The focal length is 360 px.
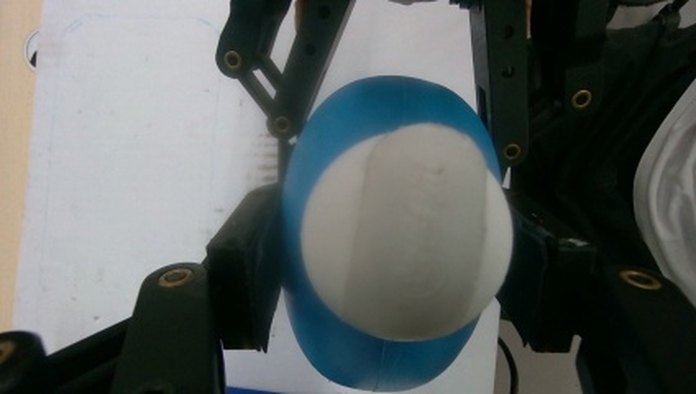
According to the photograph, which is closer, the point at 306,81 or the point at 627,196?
the point at 306,81

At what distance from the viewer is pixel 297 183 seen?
8.1cm

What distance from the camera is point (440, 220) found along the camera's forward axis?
0.197ft

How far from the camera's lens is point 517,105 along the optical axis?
0.100 metres

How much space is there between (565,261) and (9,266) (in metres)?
0.520

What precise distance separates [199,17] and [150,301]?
1.290ft

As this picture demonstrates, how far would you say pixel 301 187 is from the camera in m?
0.079

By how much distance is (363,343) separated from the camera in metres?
0.079

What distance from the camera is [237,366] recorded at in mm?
360

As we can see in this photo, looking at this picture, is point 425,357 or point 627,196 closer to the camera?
point 425,357

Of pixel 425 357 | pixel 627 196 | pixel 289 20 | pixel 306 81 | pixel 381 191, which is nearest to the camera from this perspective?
pixel 381 191

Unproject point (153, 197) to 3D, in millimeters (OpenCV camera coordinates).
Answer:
(-204, 0, 370)

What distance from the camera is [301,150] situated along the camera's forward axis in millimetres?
84

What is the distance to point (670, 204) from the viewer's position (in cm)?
39.5

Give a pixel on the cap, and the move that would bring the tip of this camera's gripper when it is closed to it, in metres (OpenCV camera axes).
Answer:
(406,247), offset (0.000, 0.001, -0.052)

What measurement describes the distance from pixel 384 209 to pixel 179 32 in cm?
40.4

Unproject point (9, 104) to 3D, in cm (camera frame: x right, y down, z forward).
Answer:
(-37.3, -10.2, 38.9)

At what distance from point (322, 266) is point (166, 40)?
40.3cm
